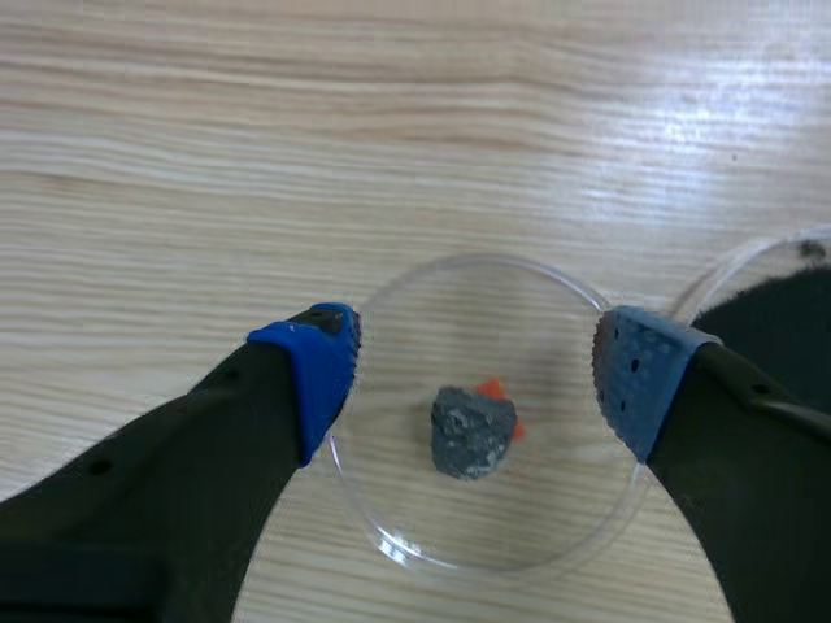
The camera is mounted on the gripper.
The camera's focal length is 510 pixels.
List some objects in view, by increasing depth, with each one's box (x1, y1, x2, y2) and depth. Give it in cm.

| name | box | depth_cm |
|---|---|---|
| dark gray rock | [431, 387, 517, 480] | 13.0 |
| black powder | [693, 266, 831, 413] | 14.2 |
| clear petri dish | [673, 226, 831, 324] | 14.4 |
| clear petri dish | [330, 254, 648, 581] | 15.1 |
| orange plastic piece | [474, 376, 526, 440] | 15.3 |

